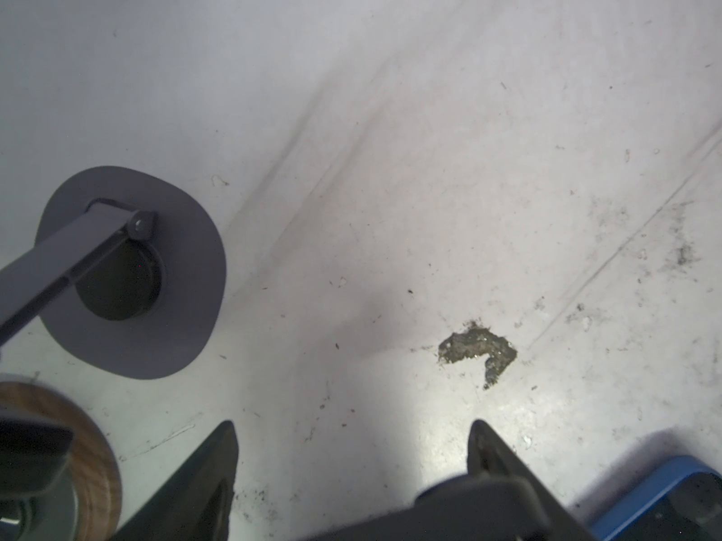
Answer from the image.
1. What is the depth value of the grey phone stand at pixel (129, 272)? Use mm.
About 122 mm from the camera.
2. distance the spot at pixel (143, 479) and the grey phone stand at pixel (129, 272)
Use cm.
Around 9.2 cm.
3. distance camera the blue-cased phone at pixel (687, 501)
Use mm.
Around 126 mm.
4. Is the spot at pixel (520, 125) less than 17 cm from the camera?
Yes
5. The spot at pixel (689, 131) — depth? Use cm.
I'd say 12.0 cm.
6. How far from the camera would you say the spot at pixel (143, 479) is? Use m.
Roughly 0.140 m from the viewpoint.
